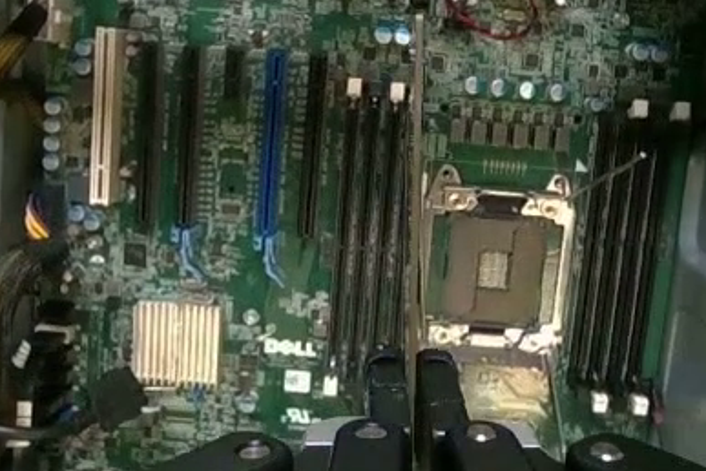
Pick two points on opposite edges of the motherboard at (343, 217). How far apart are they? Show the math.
Actual size ≈ 30.7 cm
Endpoints: (65, 224), (678, 209)
Size in the image = √((678 − 65)² + (224 − 209)²) = 613 px
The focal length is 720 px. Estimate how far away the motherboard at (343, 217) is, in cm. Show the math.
Depth = focal length × actual size / size in the image = 720 × 30.7 / 613 = 36.1 cm
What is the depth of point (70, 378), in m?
0.37
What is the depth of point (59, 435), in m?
0.31
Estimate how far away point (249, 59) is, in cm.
35.3
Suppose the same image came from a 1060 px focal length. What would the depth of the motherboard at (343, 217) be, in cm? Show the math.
Depth = focal length × actual size / size in the image = 1060 × 30.7 / 613 = 53.1 cm
